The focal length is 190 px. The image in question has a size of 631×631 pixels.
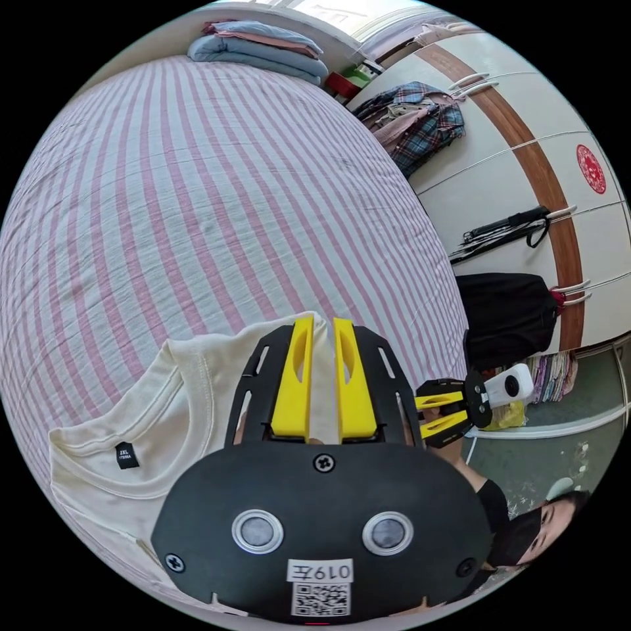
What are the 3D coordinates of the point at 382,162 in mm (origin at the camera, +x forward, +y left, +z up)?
(609, -282, 686)

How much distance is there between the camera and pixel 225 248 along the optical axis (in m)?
0.242

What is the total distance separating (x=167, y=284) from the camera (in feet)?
0.625

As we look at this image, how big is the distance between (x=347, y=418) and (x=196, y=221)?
1.000ft

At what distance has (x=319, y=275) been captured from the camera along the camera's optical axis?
33.0 cm

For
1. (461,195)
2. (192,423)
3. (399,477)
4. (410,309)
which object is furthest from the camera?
(461,195)

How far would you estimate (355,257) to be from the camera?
1.288ft

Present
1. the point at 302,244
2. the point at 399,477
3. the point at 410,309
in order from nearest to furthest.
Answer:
the point at 399,477 → the point at 302,244 → the point at 410,309

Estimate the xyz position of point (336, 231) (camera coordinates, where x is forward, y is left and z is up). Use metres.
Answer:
(0.374, -0.040, 0.190)

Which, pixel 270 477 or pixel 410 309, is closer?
pixel 270 477

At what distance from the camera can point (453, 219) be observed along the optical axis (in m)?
1.214

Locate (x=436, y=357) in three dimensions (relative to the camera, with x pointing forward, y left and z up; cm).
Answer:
(53.0, -38.9, -12.5)

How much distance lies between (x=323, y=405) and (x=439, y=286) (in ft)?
2.088

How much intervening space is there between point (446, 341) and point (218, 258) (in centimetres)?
73.2

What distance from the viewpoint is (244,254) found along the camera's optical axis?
0.847 ft

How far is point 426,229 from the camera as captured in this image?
0.674 m

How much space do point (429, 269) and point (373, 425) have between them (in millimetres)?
704

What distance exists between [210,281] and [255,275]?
6.7cm

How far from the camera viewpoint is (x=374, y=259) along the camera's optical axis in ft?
1.410

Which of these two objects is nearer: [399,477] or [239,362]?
[399,477]

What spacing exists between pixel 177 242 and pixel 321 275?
0.241 m

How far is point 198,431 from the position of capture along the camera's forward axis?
6.91 inches

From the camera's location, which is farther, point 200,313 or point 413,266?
point 413,266
